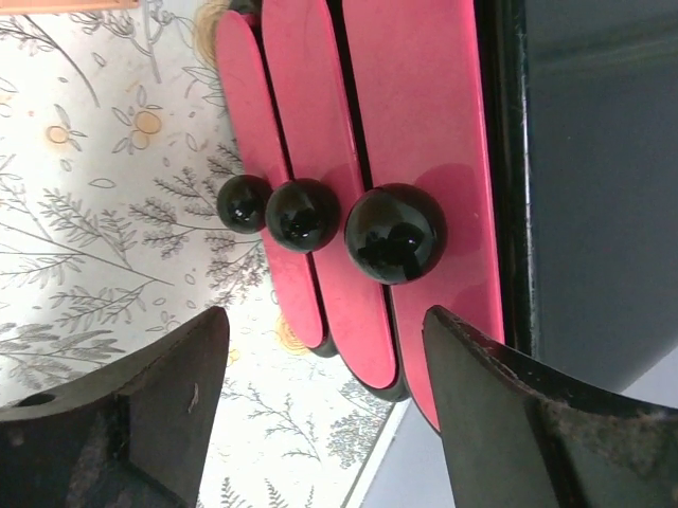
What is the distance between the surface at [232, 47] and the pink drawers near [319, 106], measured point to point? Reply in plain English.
About 7.5 cm apart.

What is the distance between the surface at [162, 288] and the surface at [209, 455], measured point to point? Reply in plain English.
About 11.6 cm apart.

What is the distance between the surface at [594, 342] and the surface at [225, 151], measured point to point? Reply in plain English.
About 20.4 cm apart.

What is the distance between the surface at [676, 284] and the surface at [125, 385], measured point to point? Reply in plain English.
About 19.9 cm apart.

